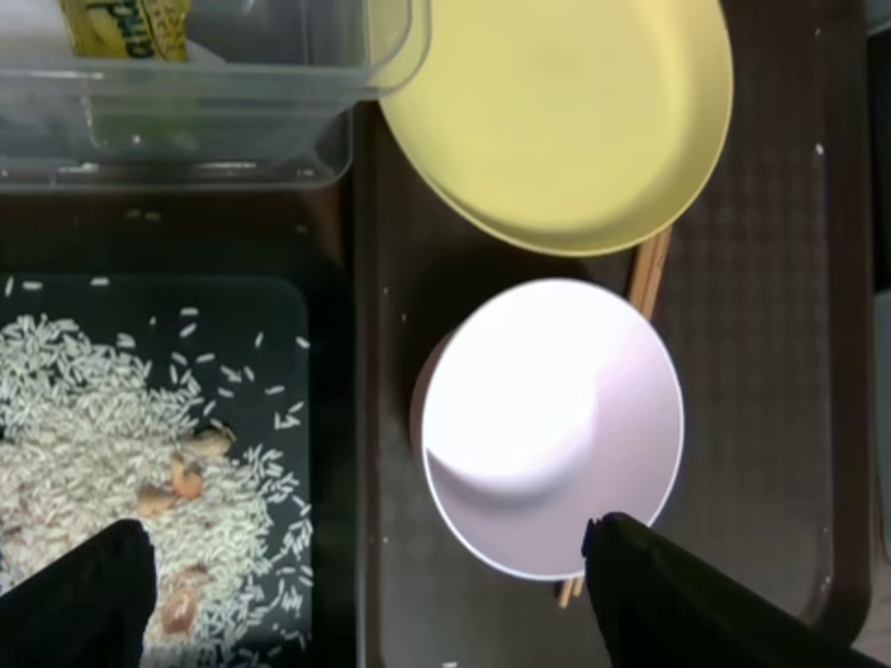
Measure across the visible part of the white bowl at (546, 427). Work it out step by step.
Physical size ~ 12.4 cm
Opposite edges: (439, 508), (662, 342)
Size in the image = sqrt((662 - 439)**2 + (508 - 342)**2) = 278 px
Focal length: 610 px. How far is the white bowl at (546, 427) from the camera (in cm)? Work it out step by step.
Distance = focal length * physical size / size in the image = 610 * 12.4 / 278 = 27.2 cm
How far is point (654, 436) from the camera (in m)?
0.28
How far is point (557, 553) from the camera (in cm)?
26.5
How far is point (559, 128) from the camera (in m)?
0.29
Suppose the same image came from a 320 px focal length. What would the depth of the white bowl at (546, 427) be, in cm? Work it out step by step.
Distance = focal length * physical size / size in the image = 320 * 12.4 / 278 = 14.3 cm
